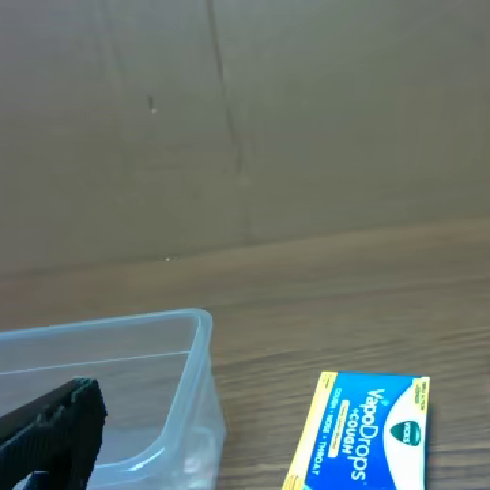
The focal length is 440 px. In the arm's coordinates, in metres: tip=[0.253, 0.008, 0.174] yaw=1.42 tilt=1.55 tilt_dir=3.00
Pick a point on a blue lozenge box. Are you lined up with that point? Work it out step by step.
Blue lozenge box: pixel (360, 451)
Where the gripper would land, going straight down: below the picture
Error right in the picture ≈ 0.008 m
Error up in the picture ≈ 0.114 m
Picture right, in the arm's axes = (cos(yaw), sin(yaw)) = (cos(1.42), sin(1.42)) = (0.150, 0.989)
Picture up, in the arm's axes = (-sin(yaw), cos(yaw)) = (-0.989, 0.150)
Move = error right * picture right + error up * picture up = 0.008 * (0.150, 0.989) + 0.114 * (-0.989, 0.150) = (-0.112, 0.025) m
Target = tip + move = (0.253, 0.008) + (-0.112, 0.025) = (0.141, 0.033) m
Length of the move = sqrt((-0.112)^2 + 0.025^2) = 0.115 m
Lined up (within 0.02 m)? 0.115 >= 0.02, so no
